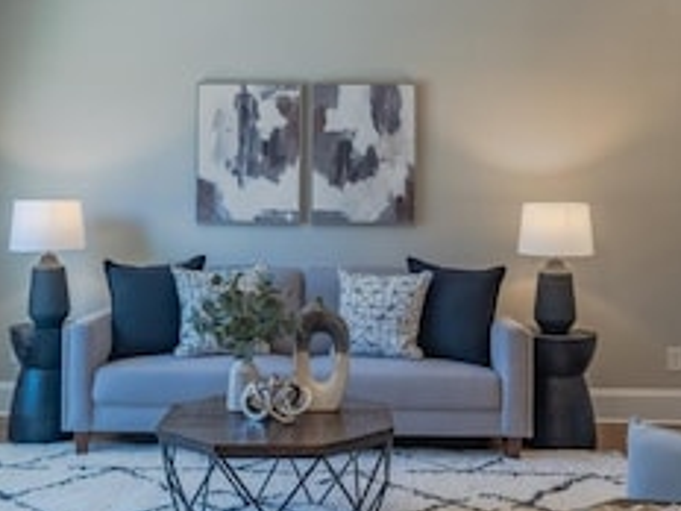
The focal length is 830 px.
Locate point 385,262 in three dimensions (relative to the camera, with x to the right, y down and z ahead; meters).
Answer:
(0.26, 0.03, 4.75)

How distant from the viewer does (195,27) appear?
4.68 metres

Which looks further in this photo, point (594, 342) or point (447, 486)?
point (594, 342)

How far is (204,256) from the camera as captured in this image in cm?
461

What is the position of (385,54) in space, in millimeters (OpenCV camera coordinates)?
(258, -1165, 4690)

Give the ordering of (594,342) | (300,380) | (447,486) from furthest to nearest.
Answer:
1. (594,342)
2. (447,486)
3. (300,380)

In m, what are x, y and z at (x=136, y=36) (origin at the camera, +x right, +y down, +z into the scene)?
(-1.18, -1.27, 4.68)

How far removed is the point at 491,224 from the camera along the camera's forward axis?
187 inches

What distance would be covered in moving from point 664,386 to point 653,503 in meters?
3.16

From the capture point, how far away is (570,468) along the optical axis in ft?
12.7

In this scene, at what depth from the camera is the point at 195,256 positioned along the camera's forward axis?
4.69m

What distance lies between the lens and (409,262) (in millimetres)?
4485

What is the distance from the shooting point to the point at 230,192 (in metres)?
4.68

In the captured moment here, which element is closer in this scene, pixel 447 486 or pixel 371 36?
pixel 447 486

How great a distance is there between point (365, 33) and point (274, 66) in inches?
21.9

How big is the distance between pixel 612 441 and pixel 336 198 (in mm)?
1927

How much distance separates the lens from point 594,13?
15.3 feet

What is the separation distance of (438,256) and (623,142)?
1.24 m

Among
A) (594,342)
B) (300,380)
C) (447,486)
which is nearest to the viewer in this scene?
(300,380)

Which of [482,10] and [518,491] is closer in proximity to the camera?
[518,491]

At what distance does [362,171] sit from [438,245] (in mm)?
605

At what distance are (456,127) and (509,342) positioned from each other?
1.36m

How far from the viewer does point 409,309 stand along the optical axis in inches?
166
